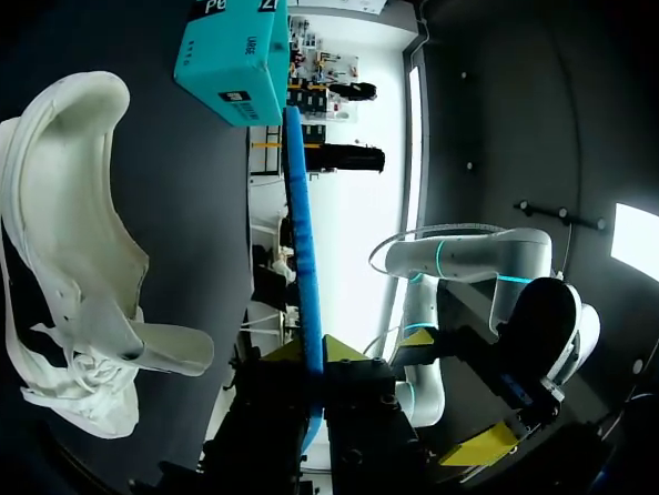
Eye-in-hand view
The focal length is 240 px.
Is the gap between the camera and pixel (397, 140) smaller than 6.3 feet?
no
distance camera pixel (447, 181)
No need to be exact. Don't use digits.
ten feet
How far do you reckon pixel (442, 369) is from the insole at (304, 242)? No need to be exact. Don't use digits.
fourteen feet
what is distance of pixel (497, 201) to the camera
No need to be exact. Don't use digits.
eight feet
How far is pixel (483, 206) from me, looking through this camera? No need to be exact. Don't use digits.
eight feet
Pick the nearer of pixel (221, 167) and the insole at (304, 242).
the insole at (304, 242)
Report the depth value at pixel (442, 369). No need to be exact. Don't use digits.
ten feet
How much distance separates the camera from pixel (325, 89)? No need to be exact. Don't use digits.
eight feet
